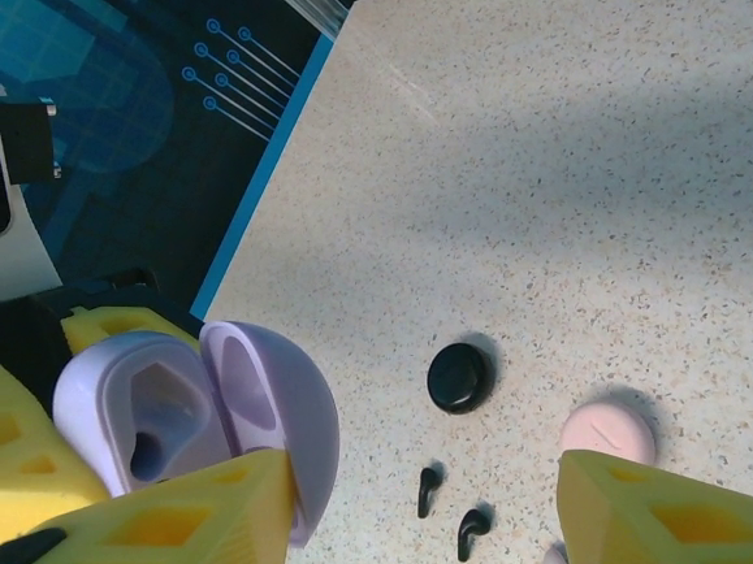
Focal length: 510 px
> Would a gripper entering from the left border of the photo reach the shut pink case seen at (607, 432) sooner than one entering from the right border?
no
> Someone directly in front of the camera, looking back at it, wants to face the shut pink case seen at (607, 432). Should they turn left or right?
left
